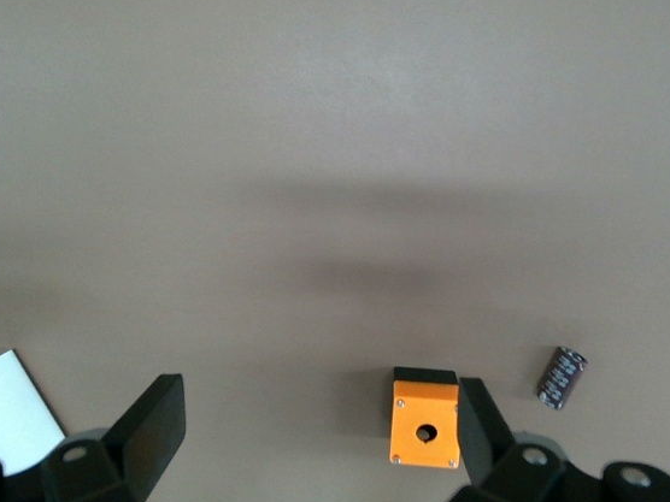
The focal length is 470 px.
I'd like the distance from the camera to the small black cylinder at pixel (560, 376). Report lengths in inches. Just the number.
19.6
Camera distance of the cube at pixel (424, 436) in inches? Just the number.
19.1
